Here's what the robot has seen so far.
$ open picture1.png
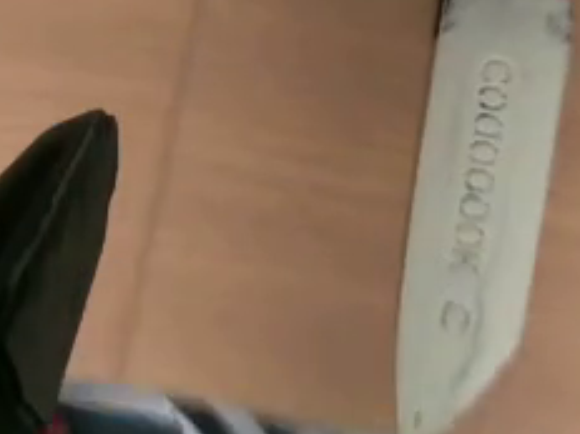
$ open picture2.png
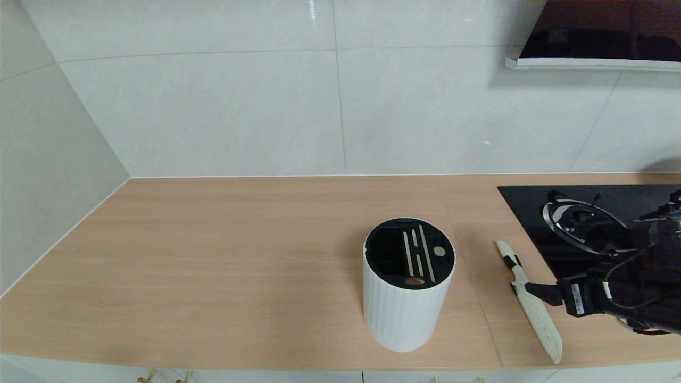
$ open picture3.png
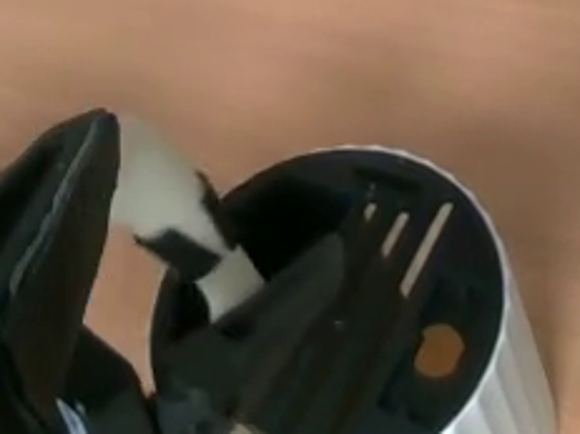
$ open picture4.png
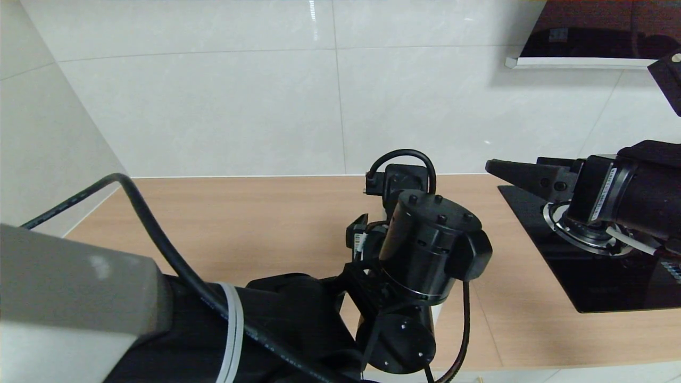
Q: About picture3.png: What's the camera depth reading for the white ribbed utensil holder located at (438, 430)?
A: 30cm.
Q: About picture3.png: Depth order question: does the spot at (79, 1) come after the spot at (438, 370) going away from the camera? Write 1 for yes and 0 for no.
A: 1
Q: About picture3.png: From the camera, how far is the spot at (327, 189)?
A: 35cm.
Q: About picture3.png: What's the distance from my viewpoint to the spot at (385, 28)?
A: 68cm.
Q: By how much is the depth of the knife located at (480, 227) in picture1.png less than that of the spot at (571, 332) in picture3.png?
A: 23cm.
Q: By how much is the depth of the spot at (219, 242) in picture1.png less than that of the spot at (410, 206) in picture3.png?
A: 5cm.
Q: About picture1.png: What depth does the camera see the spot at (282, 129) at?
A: 28cm.
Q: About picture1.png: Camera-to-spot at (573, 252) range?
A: 27cm.
